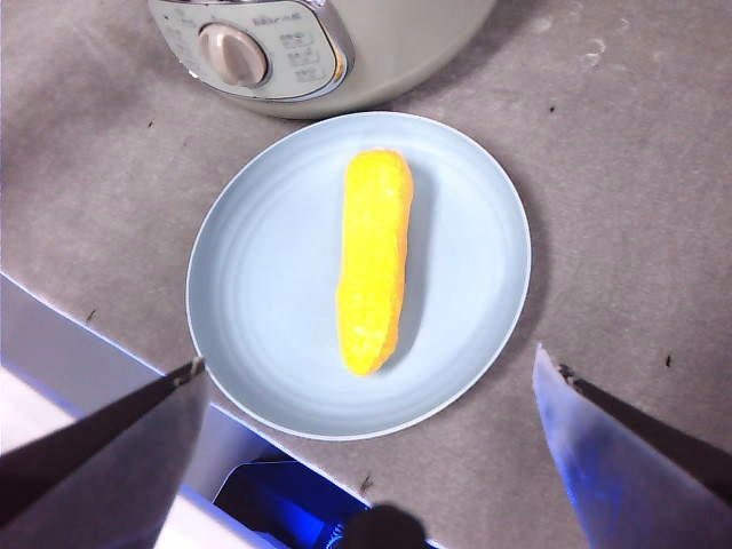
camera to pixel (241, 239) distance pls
Roughly 33.3 centimeters.
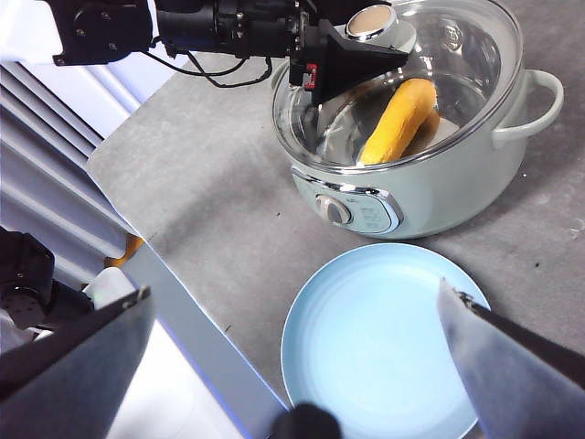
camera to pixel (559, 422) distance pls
Roughly 8.2 centimeters.
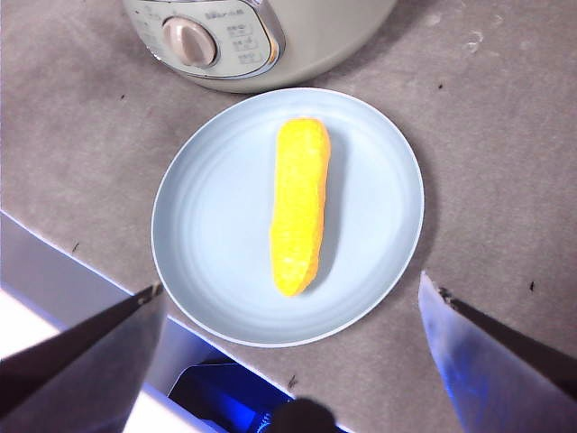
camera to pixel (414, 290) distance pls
Roughly 26.9 centimeters.
